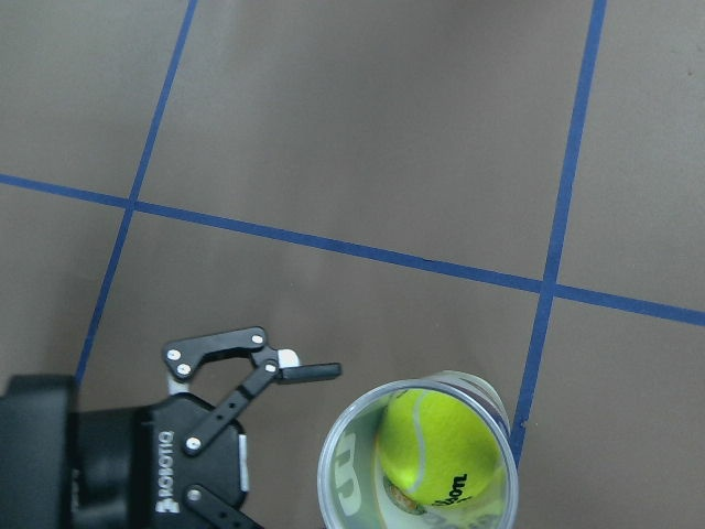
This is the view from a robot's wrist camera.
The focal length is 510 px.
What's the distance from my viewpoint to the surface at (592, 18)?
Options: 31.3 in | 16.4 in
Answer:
16.4 in
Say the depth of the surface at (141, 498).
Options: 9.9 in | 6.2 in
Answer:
9.9 in
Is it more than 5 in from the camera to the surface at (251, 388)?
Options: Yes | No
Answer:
Yes
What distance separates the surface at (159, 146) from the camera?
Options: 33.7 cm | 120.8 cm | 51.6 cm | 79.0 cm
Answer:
51.6 cm
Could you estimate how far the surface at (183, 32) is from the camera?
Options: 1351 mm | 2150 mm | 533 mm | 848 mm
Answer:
533 mm
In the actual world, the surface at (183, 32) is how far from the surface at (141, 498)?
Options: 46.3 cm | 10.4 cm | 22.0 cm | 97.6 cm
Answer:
46.3 cm
